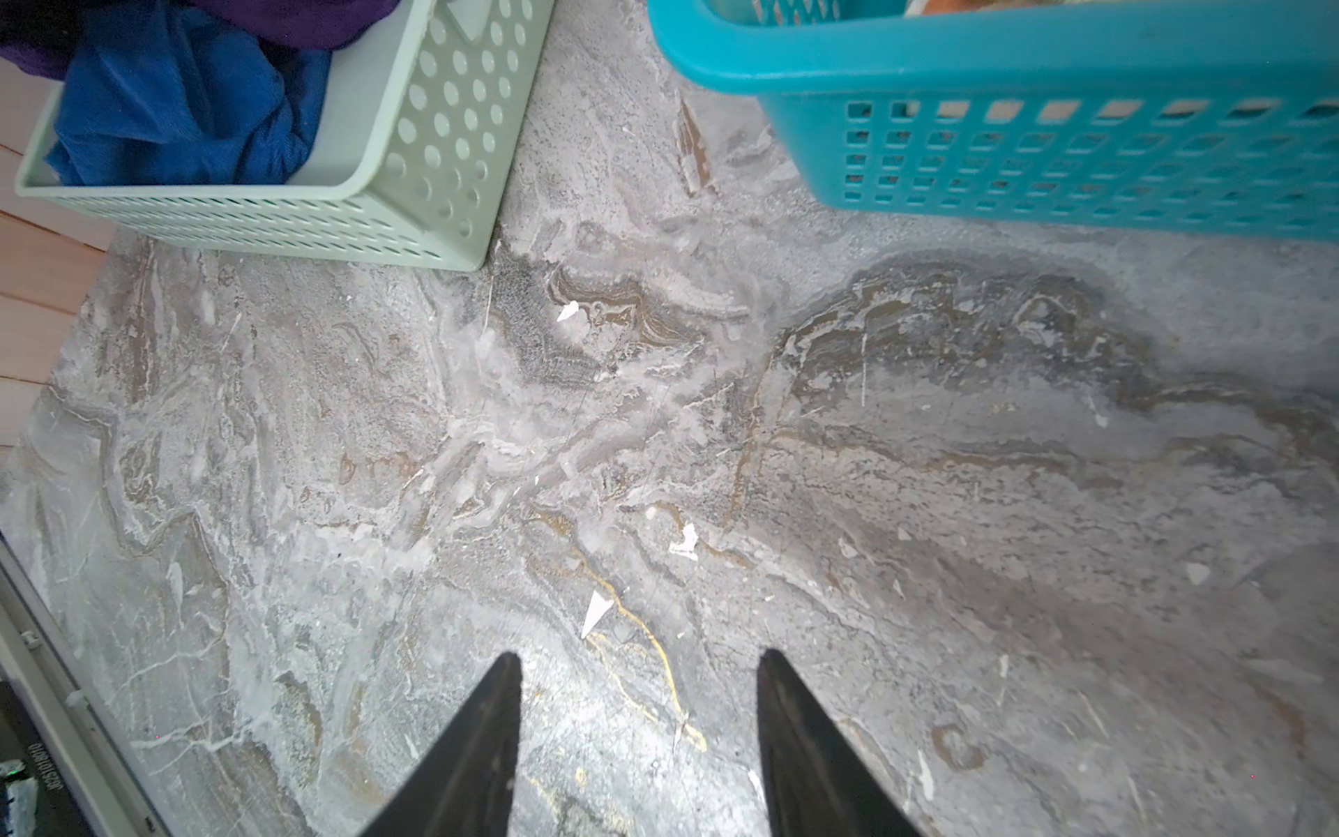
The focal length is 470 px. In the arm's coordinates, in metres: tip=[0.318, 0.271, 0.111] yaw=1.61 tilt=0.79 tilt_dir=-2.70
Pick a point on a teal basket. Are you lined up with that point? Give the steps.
Teal basket: at (1015, 66)
Where the gripper would land, going straight down: (725, 609)
Gap right in the image: about 0.077 m
Gap up in the image: about 0.100 m
Image right, in the arm's axes = (cos(yaw), sin(yaw)) = (cos(1.61), sin(1.61)) = (-0.039, 0.999)
Image up, in the arm's axes = (-sin(yaw), cos(yaw)) = (-0.999, -0.039)
Move = gap right * image right + gap up * image up = 0.077 * (-0.039, 0.999) + 0.100 * (-0.999, -0.039) = (-0.103, 0.073) m
New position = tip + move = (0.318, 0.271) + (-0.103, 0.073) = (0.215, 0.344) m
Length of the move = sqrt((-0.103)^2 + 0.073^2) = 0.126 m
Lined up (within 0.02 m)? 0.126 >= 0.02, so no
